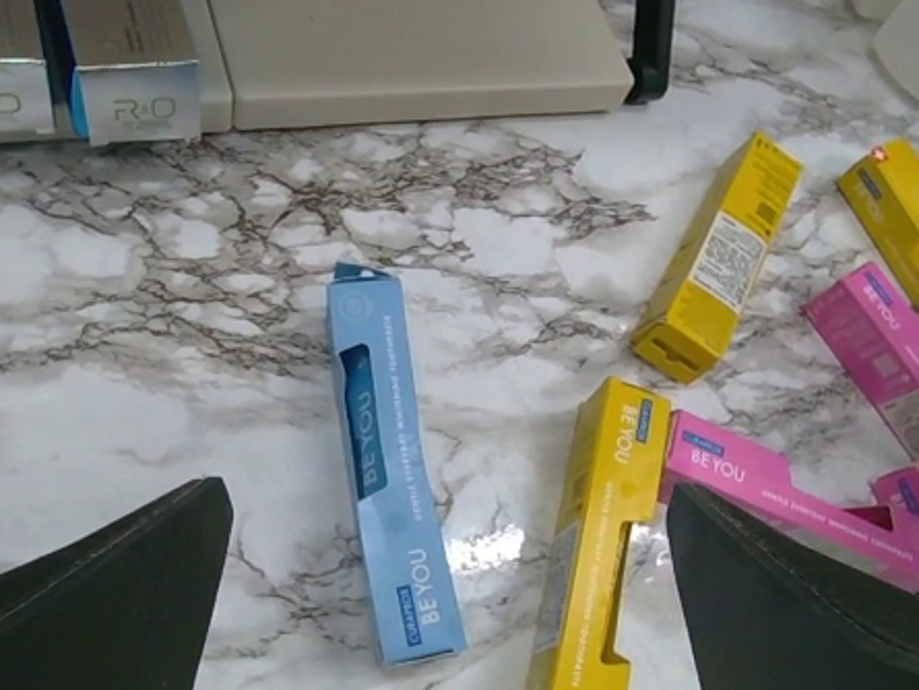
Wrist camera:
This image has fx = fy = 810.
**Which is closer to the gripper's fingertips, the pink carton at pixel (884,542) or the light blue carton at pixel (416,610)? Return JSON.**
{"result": "light blue carton"}

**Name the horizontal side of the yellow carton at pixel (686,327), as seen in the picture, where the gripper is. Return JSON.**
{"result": "left"}

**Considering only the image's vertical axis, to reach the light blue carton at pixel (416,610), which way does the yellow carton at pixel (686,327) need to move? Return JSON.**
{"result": "down"}

